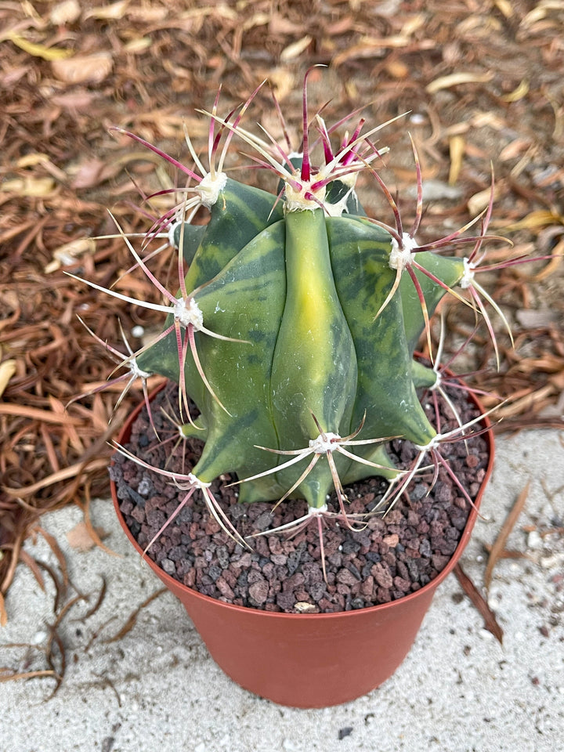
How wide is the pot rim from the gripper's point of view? 0.125 m
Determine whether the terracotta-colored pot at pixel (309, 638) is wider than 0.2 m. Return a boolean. false
